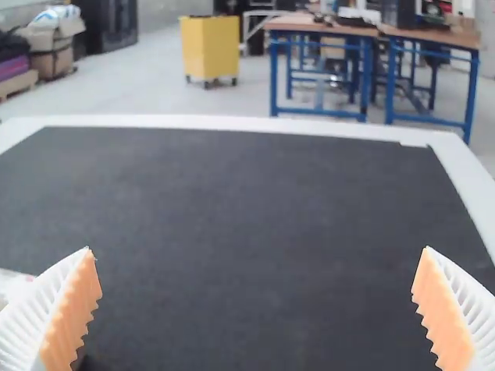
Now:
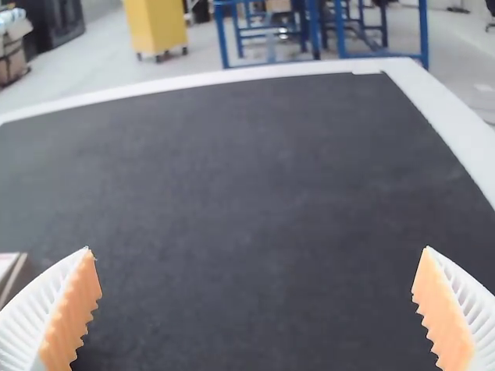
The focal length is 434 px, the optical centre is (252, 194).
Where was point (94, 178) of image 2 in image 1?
[130, 209]
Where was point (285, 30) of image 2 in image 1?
[336, 78]
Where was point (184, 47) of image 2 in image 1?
[234, 78]
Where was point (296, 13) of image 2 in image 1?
[349, 62]
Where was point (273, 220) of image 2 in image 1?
[303, 289]
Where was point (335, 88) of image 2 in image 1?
[380, 157]
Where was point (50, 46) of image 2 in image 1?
[100, 50]
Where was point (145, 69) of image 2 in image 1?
[192, 94]
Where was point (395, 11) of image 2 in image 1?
[445, 73]
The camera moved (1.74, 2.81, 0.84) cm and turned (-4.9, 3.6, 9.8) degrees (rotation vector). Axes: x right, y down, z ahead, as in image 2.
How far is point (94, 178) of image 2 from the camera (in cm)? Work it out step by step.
In image 1: (130, 209)
Lens distortion: too large to triangulate
Estimated depth ≈ 61.5 cm
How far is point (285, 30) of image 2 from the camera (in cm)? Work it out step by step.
In image 1: (336, 78)
Lens distortion: too large to triangulate
Estimated depth ≈ 402.2 cm
